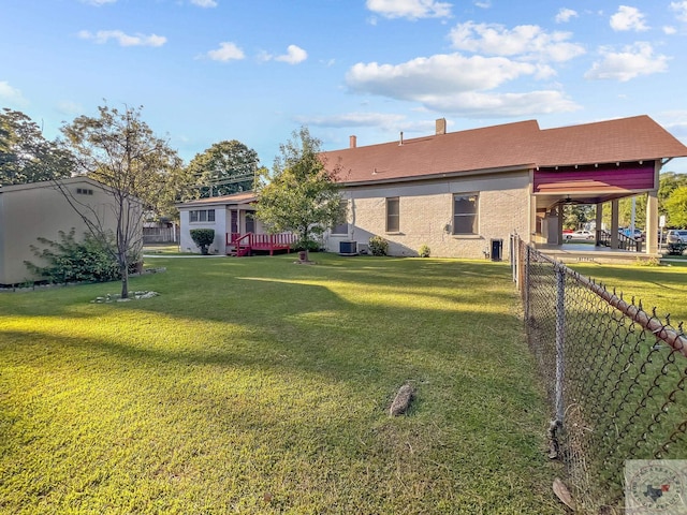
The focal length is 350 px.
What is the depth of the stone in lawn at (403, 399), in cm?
290.4
